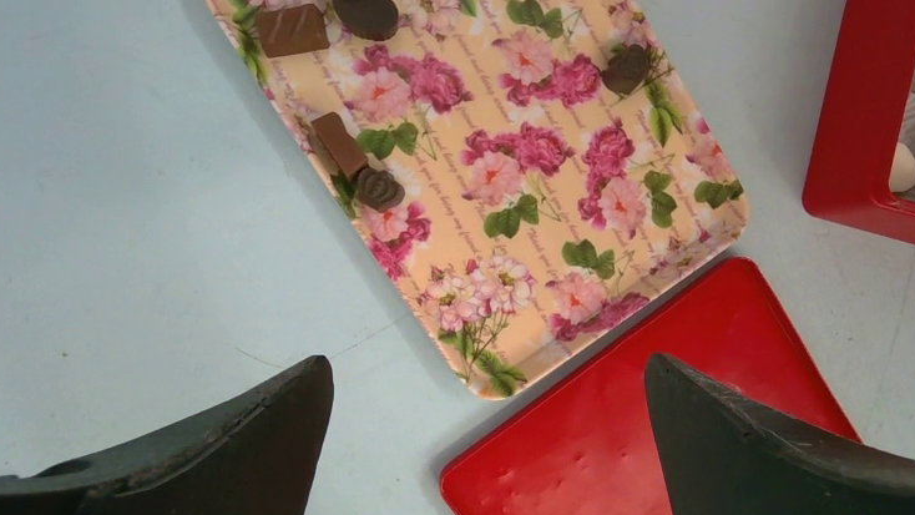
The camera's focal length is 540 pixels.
Tell me, which is farther from the gripper's fingertips: the red box at pixel x=850, y=198 or the red lid at pixel x=552, y=489? the red box
The red lid at pixel x=552, y=489 is the goal: which vertical direction on screen gets the floral tray at pixel x=575, y=200 there? down
Which way must the floral tray at pixel x=575, y=200 move to reach the red box at pixel x=850, y=198, left or right? right
Does pushing the gripper 0.3 metres ahead make its fingertips undershoot the floral tray at pixel x=575, y=200? Answer yes or no. no
